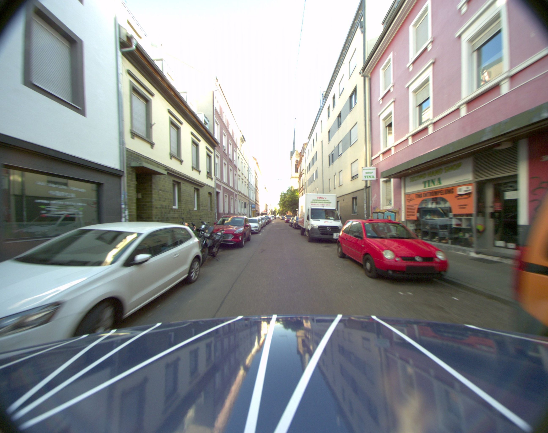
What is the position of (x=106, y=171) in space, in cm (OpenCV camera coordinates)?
(-549, -152, 624)

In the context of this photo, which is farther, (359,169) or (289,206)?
(289,206)

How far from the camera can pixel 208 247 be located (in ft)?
20.9

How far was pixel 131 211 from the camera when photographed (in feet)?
24.8

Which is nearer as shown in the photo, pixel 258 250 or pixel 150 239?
pixel 150 239

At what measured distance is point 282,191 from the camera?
6923 cm

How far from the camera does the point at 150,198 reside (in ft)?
28.7

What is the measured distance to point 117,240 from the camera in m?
3.14

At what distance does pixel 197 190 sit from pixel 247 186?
22760 mm

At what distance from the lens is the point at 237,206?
27.4 m

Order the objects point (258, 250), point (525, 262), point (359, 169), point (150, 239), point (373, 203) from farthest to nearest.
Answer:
point (359, 169), point (373, 203), point (258, 250), point (150, 239), point (525, 262)

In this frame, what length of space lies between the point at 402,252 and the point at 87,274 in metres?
5.72

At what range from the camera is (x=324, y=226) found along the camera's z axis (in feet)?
35.2

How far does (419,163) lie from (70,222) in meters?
11.3

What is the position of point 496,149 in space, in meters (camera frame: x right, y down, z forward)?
(5.72, -1.79, 4.98)

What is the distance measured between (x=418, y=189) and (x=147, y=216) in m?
12.1

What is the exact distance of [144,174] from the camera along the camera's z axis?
27.2ft

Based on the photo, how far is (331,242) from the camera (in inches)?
492

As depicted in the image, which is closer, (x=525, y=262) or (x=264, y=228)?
(x=525, y=262)

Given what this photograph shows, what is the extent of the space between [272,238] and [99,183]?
1029 centimetres

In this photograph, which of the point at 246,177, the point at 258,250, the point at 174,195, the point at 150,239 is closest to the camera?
the point at 150,239

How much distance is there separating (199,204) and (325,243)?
9.29m

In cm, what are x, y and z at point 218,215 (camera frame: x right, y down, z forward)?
(-570, -30, 1946)
